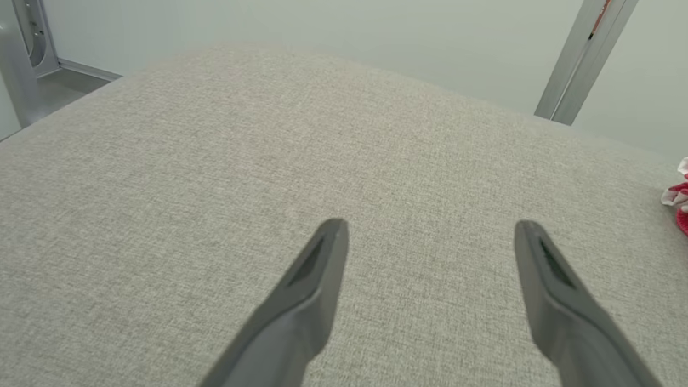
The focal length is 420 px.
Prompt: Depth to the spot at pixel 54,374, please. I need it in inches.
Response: 6.9

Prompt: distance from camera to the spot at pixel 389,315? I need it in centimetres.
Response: 20.0

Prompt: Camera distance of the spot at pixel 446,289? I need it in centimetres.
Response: 21.2

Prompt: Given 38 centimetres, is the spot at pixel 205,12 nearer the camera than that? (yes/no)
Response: No.

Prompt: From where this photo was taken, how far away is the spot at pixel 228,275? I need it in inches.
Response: 8.4

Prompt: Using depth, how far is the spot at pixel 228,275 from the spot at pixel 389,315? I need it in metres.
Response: 0.081

